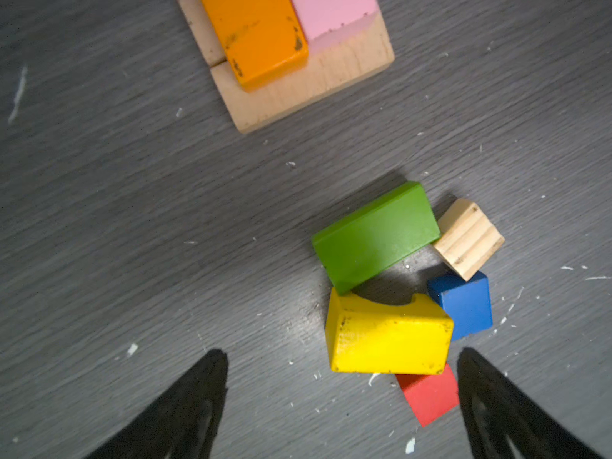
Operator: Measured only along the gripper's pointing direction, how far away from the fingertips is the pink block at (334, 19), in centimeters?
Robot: 5.3 cm along the approach axis.
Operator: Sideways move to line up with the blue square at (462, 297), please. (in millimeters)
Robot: About 70 mm right, I think.
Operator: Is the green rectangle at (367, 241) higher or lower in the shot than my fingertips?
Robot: The green rectangle at (367, 241) is higher in the shot.
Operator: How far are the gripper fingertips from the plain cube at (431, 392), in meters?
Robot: About 0.090 m straight-line.
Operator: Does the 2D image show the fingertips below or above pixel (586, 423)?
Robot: In the 2D image, the fingertips are above pixel (586, 423).
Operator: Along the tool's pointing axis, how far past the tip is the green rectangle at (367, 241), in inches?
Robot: About 1.9 in along the axis.
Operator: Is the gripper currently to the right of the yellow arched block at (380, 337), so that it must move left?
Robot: no
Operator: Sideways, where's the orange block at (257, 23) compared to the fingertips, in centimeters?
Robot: Approximately 2.7 cm left.
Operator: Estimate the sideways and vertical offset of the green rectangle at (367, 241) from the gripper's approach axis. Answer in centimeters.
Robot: Shift 1.5 cm right and 2.1 cm up.
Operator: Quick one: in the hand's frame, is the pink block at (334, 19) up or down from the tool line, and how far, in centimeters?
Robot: It's 10.6 cm up in the gripper's frame.
